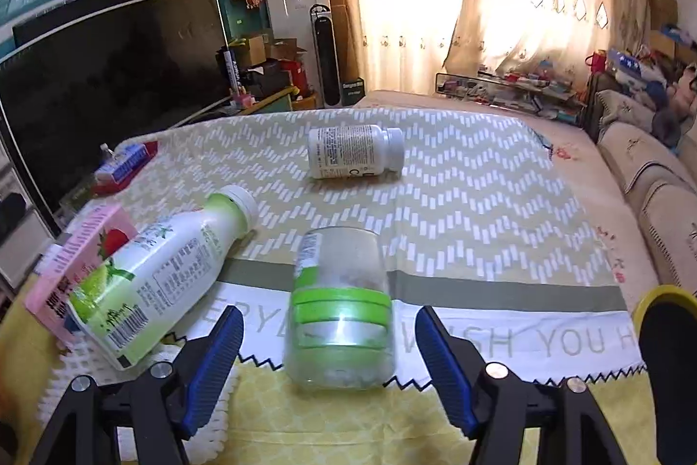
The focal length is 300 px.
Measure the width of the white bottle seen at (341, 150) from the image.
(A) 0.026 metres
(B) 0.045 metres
(B)
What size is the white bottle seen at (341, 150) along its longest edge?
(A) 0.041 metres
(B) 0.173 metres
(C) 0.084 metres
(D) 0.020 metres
(C)
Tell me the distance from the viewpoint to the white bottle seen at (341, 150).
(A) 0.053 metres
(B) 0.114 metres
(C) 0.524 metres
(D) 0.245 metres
(D)
